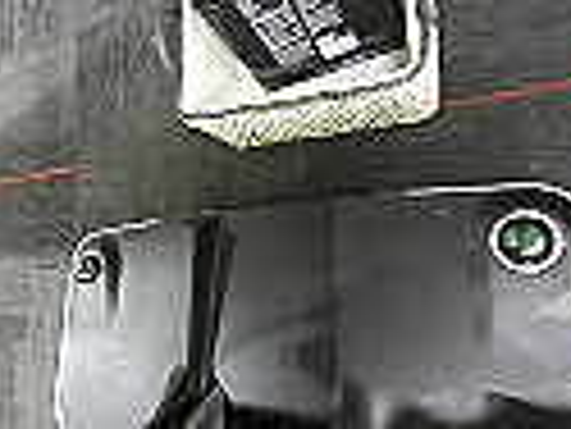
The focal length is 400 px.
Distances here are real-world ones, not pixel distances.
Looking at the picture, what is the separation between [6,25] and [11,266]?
2.322 ft

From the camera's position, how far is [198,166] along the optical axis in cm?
84.1

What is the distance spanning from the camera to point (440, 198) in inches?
15.37

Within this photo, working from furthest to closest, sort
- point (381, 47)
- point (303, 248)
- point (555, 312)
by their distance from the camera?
1. point (381, 47)
2. point (303, 248)
3. point (555, 312)

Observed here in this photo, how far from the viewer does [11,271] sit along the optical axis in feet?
3.54

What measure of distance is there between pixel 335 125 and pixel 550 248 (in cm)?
40.0

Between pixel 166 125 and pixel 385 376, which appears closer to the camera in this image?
pixel 385 376

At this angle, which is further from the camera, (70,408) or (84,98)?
(84,98)

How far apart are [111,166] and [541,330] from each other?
0.90 meters

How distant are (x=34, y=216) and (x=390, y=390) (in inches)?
40.87

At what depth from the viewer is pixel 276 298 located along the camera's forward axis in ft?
1.56

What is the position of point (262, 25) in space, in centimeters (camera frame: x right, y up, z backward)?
(-3.5, 29.3, -61.7)

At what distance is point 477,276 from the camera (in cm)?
35.9

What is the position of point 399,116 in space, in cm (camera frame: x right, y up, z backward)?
(17.7, 15.3, -62.2)

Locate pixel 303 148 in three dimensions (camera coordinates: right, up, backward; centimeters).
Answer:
(3.4, 12.3, -74.4)

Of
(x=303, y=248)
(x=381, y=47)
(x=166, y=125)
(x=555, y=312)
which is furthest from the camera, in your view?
(x=166, y=125)

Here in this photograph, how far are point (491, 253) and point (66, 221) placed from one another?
0.98 m

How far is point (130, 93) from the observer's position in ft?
3.07

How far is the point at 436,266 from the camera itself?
0.38 meters

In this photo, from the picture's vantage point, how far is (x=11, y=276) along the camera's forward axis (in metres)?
1.08

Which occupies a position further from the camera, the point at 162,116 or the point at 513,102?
the point at 162,116

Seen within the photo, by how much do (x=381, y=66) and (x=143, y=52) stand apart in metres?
0.57

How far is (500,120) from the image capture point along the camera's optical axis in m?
0.61
